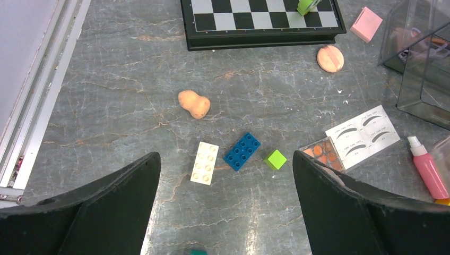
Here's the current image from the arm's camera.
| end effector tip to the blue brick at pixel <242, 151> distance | 24 cm |
